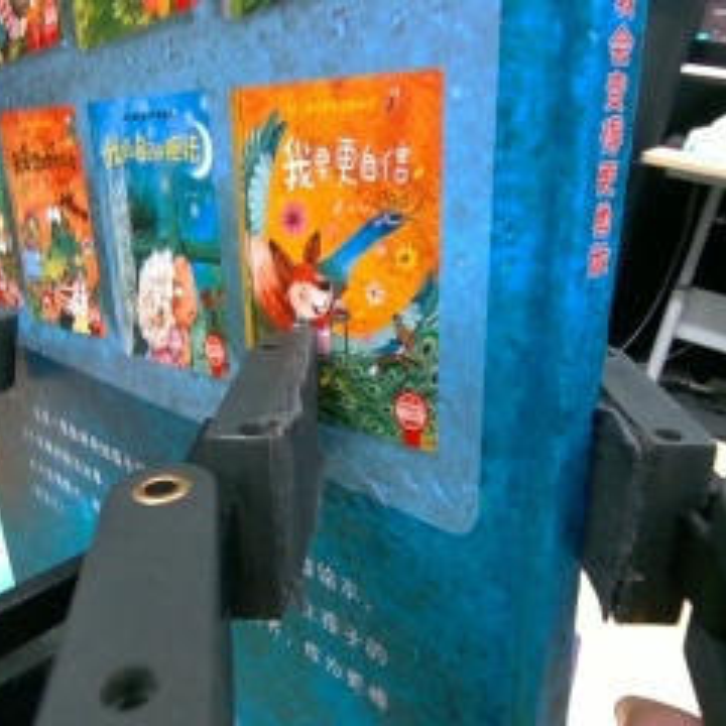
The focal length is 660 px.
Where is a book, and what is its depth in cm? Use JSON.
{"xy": [149, 131], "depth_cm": 13.3}
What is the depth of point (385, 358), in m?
0.095
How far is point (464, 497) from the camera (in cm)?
9.2
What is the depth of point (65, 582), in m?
0.071
